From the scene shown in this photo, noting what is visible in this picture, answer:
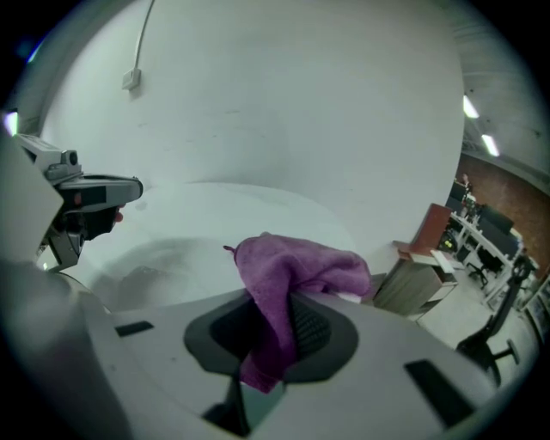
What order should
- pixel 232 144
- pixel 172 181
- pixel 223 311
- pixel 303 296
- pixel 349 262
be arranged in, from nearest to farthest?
pixel 223 311 < pixel 303 296 < pixel 349 262 < pixel 232 144 < pixel 172 181

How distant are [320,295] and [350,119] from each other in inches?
23.76

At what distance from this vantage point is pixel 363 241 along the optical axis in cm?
69.4

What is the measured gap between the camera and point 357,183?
0.521 meters

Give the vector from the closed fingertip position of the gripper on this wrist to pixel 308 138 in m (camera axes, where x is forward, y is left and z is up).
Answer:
(0.329, -0.132, 0.366)

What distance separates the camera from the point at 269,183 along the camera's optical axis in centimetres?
52.3

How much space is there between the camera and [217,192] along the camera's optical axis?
0.409 meters

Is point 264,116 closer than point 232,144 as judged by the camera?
Yes

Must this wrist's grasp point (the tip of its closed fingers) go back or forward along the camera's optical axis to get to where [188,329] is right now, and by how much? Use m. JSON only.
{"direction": "back", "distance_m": 0.066}

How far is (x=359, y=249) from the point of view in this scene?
72.4 cm

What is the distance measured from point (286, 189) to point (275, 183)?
54 mm

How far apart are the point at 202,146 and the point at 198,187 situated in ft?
0.559

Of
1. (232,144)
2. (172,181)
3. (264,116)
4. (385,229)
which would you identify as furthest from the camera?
(385,229)

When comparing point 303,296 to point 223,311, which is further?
point 303,296

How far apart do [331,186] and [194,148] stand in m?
0.599

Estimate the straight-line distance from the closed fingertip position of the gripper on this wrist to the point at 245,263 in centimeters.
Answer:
2.6

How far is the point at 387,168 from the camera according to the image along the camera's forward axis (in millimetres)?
478

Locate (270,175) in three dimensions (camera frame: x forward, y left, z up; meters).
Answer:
(0.507, 0.022, 0.185)

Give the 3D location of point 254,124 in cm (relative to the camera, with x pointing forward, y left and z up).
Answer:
(40.7, 7.7, 35.6)

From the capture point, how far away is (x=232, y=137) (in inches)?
16.90

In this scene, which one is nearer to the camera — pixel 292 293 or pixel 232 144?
pixel 292 293

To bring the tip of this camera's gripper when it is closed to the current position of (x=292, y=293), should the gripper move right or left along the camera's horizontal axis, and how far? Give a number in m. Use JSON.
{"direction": "right", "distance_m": 0.019}

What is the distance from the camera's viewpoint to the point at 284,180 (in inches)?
20.31

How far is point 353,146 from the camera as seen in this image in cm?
44.2

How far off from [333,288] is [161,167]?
0.756 metres

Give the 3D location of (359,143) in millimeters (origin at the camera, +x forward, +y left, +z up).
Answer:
(433, -346, 324)

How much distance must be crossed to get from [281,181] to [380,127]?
1.641 feet
